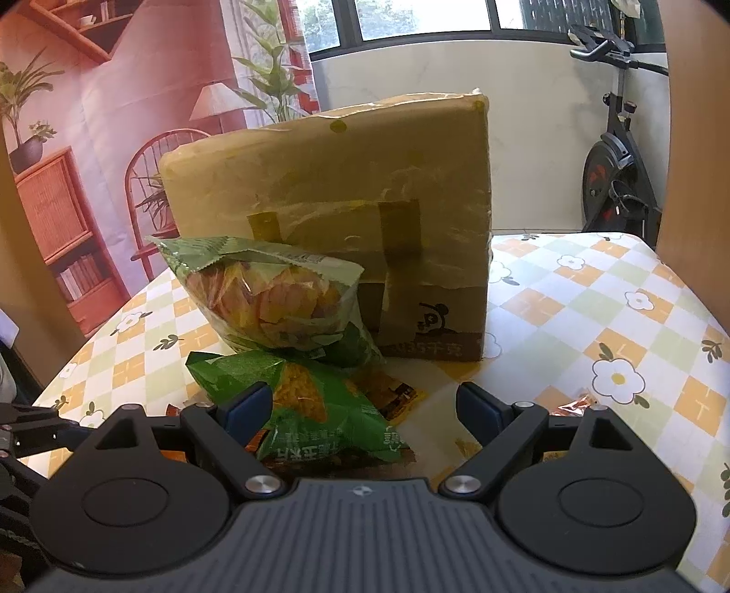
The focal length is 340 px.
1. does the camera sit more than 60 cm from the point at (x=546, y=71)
Yes
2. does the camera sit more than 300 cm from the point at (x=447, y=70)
No
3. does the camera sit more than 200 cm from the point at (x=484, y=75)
No
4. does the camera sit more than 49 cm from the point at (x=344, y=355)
No
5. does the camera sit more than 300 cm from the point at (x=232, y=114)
No
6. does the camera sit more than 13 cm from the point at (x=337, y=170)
Yes
